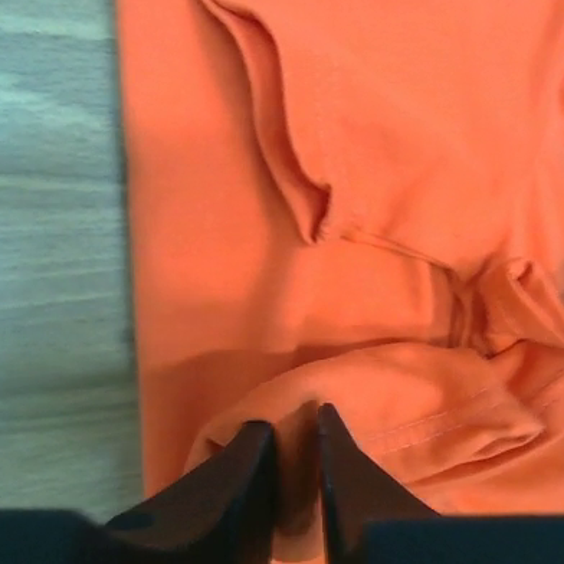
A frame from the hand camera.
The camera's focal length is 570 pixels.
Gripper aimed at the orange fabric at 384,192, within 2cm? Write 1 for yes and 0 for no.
0
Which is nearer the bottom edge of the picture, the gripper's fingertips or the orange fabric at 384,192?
The gripper's fingertips
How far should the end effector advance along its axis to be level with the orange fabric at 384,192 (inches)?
About 2.7in
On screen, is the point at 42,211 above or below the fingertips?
Above
